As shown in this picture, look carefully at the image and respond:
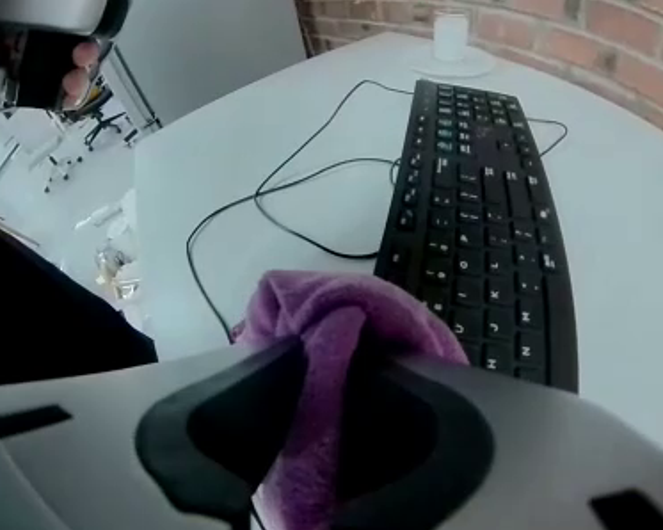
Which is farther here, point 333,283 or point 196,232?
point 196,232

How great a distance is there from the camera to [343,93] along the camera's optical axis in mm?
326

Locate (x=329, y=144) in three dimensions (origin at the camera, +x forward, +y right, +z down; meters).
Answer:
(0.269, -0.002, -0.130)

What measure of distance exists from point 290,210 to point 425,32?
52.0cm

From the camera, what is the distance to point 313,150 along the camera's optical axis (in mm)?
269

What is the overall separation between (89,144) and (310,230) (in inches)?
142.12

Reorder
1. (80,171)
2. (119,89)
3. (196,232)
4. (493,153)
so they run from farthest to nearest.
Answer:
(80,171)
(119,89)
(196,232)
(493,153)

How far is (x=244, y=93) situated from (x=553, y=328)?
1.652 ft

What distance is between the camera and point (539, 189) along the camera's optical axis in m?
0.175

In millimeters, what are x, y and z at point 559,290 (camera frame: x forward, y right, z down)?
(139, 138, 22)

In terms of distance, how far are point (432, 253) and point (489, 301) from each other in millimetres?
43

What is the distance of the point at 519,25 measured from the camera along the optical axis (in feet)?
0.882

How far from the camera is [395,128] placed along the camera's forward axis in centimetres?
26.5

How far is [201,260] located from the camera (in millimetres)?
219

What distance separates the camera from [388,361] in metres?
0.091

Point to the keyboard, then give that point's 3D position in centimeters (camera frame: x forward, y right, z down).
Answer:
(480, 221), at (16.5, 10.1, -2.6)

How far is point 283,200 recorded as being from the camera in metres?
0.238

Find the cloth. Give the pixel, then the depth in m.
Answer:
(324,381), 0.099 m

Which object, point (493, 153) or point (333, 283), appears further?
point (493, 153)
